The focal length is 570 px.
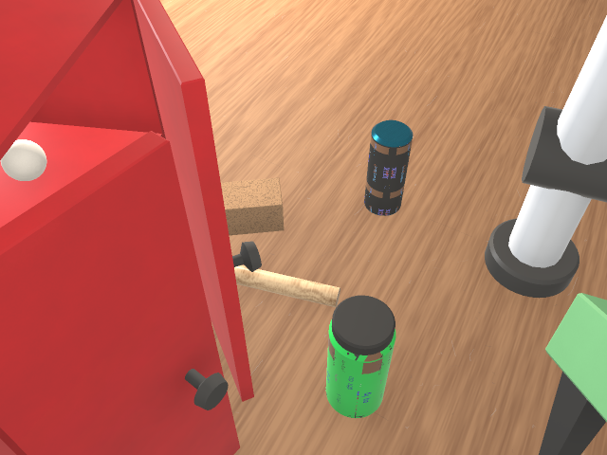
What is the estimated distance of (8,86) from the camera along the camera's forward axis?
12.59 inches

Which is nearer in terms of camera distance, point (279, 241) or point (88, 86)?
point (88, 86)

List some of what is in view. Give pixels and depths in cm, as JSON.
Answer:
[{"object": "can", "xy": [387, 167], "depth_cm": 73.6}, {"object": "box", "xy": [253, 206], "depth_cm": 75.1}, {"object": "bulb", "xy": [24, 160], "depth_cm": 44.0}, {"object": "jar", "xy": [359, 354], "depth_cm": 51.0}]

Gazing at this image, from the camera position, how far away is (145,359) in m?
0.36

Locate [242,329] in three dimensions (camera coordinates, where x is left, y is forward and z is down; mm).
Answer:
(56, 520, 93)

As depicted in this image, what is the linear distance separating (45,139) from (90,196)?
275mm

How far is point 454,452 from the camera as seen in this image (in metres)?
0.58

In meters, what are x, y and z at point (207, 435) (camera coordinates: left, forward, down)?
(0.085, 0.502, 0.184)

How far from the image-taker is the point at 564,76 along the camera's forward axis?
41.06 inches

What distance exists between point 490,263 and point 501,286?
31mm

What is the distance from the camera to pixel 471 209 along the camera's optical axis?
0.82 meters

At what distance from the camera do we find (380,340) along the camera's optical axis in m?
0.51

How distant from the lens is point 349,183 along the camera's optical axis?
2.804 ft

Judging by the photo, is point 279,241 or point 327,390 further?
point 279,241

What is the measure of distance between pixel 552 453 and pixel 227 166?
640mm

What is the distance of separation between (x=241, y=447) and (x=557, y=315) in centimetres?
40.8

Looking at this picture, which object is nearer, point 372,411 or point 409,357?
point 372,411

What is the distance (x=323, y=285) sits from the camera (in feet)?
2.29
